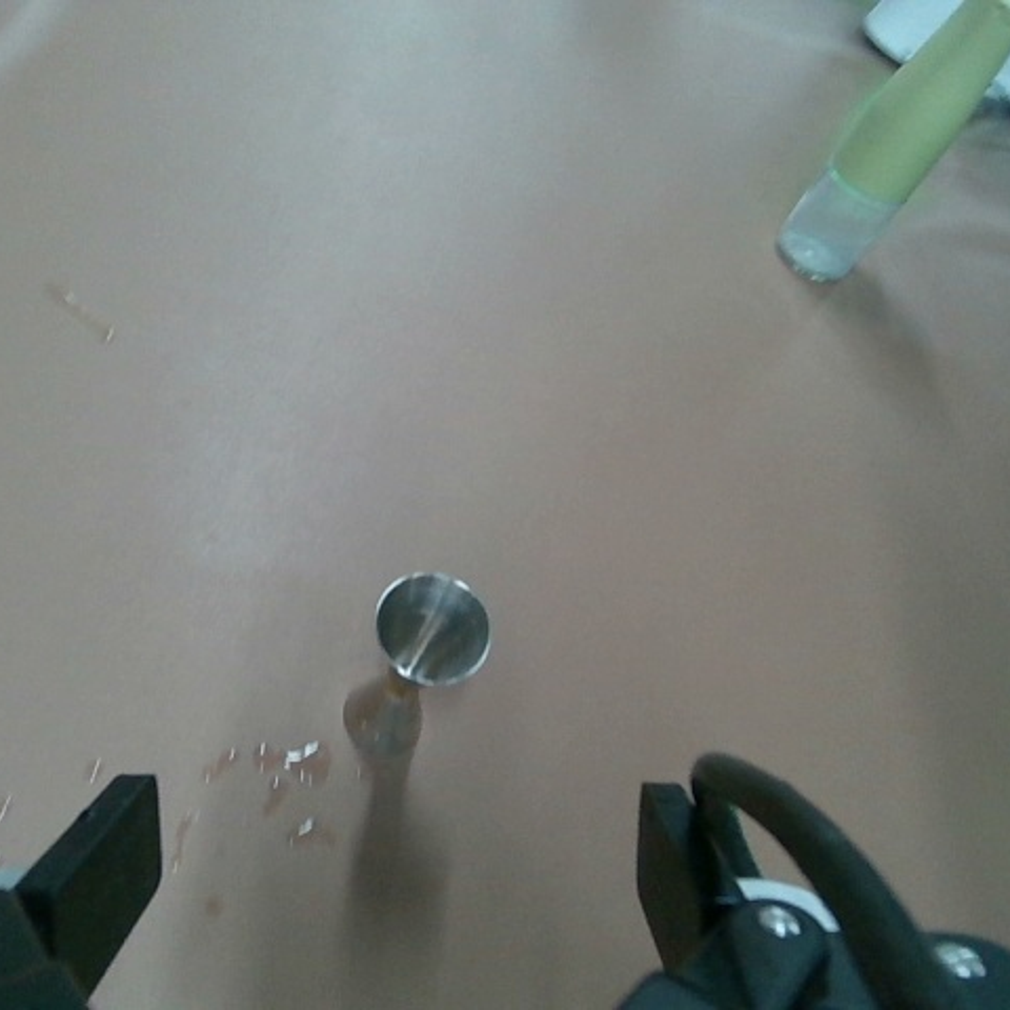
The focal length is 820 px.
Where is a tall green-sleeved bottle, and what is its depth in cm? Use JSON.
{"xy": [889, 150], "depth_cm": 63.0}
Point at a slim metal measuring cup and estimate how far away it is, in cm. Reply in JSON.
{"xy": [434, 628], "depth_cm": 34.1}
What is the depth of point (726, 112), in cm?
84.9
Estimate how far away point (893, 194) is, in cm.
65.7
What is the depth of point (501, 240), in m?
0.65
